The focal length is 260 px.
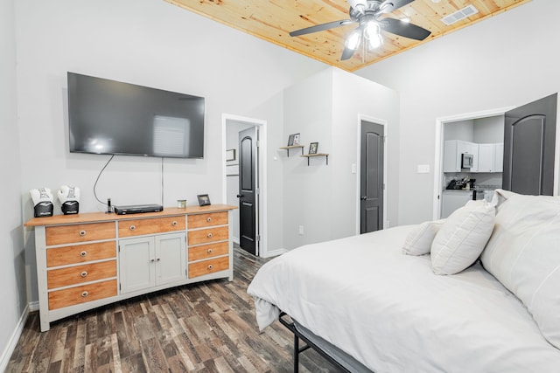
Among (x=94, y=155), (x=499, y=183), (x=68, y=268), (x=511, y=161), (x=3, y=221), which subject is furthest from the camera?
(x=499, y=183)

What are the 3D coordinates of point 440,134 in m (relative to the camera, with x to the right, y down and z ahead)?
(2.47, -0.81, 4.00)

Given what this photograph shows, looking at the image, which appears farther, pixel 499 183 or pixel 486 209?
pixel 499 183

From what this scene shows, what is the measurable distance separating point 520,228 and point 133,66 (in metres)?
3.61

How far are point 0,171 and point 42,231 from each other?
1.76 feet

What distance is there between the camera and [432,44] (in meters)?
4.01

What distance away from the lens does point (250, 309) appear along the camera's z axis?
98.0 inches

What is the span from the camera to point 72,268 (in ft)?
7.30

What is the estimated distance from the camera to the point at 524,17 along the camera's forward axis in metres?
3.15

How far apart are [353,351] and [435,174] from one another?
3.67 m

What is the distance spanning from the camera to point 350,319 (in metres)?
1.11

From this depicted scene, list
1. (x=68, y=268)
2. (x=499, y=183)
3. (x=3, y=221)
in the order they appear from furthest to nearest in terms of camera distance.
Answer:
(x=499, y=183) → (x=68, y=268) → (x=3, y=221)

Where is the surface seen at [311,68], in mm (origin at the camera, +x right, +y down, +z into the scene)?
(545, -2073, 4559)

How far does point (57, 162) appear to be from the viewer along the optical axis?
2549 millimetres

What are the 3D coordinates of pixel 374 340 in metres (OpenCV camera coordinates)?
(0.37, 0.60, 1.02)

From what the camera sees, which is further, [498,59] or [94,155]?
[498,59]

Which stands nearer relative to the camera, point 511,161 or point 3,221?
point 3,221

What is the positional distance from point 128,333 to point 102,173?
5.33 feet

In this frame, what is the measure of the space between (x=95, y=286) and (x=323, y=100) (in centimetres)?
334

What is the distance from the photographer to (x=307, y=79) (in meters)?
3.87

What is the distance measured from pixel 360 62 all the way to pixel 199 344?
499 cm

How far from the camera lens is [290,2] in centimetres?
311

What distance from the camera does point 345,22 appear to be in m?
2.34
